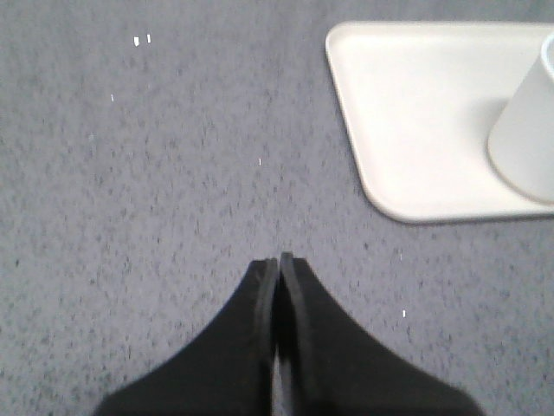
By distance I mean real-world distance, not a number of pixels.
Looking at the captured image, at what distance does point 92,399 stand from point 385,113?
29.3cm

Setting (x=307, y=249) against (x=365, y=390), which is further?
(x=307, y=249)

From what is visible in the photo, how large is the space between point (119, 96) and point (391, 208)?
0.771 ft

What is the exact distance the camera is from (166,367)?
67mm

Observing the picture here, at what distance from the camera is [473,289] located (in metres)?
0.273

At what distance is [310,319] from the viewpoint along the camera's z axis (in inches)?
3.32

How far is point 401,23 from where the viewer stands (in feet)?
1.402

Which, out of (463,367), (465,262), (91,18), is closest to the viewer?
(463,367)

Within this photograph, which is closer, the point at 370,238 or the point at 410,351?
the point at 410,351

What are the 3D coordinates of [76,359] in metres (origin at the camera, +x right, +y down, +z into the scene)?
(-0.107, 0.091, 0.228)

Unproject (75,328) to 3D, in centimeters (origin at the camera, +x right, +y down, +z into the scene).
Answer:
(-11.2, 7.8, 23.7)

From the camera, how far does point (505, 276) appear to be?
281 millimetres

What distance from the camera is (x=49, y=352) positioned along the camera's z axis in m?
0.229

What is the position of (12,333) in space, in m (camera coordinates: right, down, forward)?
(-0.145, 0.079, 0.233)

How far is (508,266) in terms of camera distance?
28.5 centimetres

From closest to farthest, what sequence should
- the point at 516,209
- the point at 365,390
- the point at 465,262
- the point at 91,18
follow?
the point at 365,390, the point at 465,262, the point at 516,209, the point at 91,18

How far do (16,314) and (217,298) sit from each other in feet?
0.365

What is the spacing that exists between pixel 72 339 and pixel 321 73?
0.290 metres

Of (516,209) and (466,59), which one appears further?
(466,59)

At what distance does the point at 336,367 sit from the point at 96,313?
0.214m

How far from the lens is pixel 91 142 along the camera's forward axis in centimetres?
31.9

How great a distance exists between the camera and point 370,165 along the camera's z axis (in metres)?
0.328

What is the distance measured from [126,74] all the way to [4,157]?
0.118 metres
